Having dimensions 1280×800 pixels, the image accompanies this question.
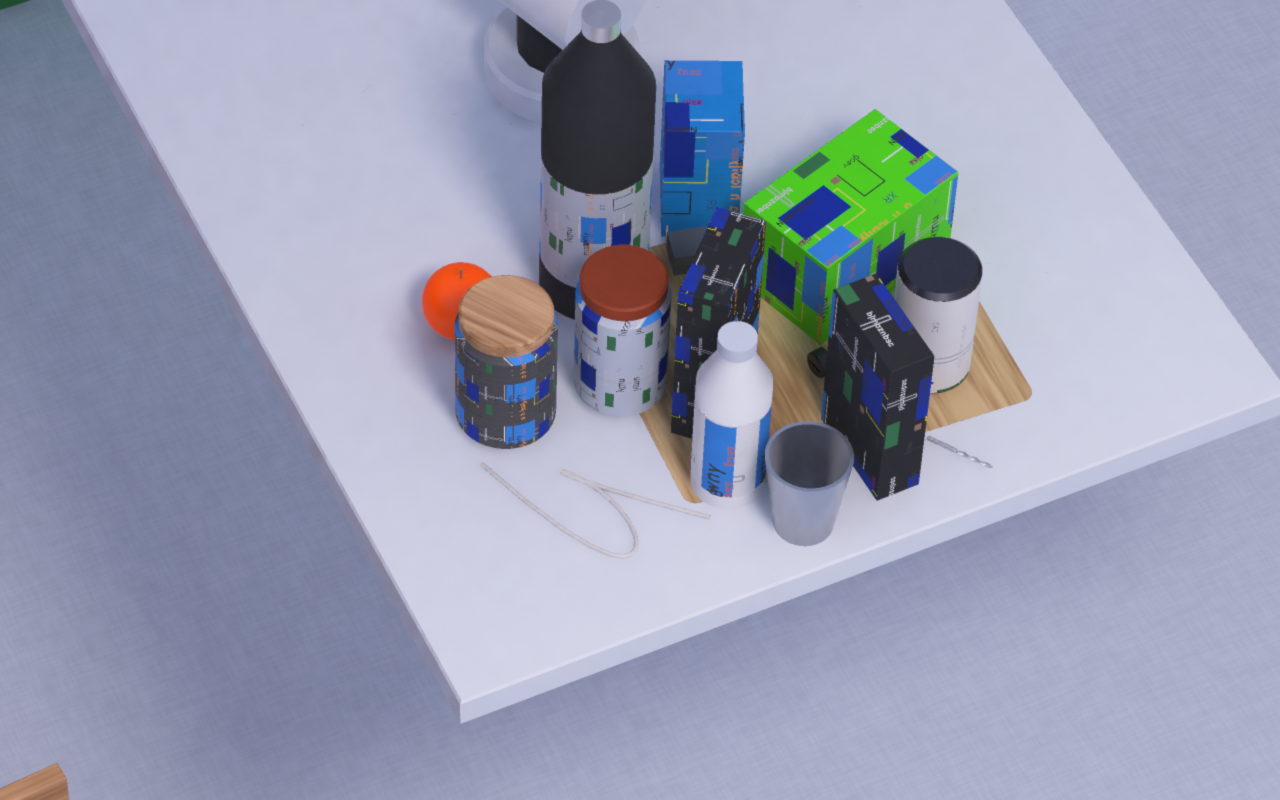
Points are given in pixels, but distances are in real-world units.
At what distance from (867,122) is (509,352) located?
1.279 ft

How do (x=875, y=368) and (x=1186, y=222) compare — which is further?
(x=1186, y=222)

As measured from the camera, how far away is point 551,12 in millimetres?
3687

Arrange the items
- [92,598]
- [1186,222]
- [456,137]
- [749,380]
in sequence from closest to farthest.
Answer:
[749,380], [456,137], [92,598], [1186,222]

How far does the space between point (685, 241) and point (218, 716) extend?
0.841m

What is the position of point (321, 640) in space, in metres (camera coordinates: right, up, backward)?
(-0.302, -0.228, -4.324)

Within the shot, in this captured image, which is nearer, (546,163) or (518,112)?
(546,163)

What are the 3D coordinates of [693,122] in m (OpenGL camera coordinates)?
(0.043, 0.220, -3.618)

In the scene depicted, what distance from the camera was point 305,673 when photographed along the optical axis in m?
4.299

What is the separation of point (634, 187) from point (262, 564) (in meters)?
0.965

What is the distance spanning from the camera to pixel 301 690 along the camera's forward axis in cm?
428.7

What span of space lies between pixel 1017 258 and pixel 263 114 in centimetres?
63.7

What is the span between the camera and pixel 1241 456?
4494mm

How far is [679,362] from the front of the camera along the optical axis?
351.3 centimetres

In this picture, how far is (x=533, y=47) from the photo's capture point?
375.9cm

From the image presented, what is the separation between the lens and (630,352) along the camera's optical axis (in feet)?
11.564

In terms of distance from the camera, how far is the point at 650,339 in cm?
352.2
